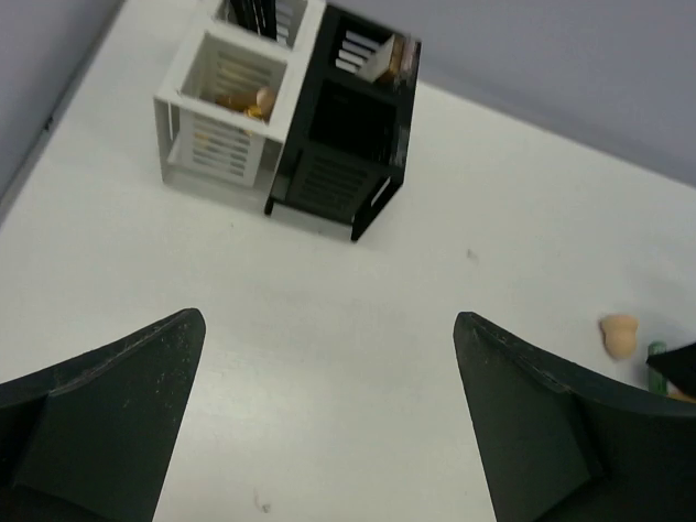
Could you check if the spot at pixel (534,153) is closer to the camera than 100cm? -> yes
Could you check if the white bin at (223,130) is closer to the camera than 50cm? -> yes
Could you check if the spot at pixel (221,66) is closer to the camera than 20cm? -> no
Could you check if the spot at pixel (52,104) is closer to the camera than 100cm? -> yes
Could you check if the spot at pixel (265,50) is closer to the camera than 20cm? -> no
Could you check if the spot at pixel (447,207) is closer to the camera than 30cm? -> no
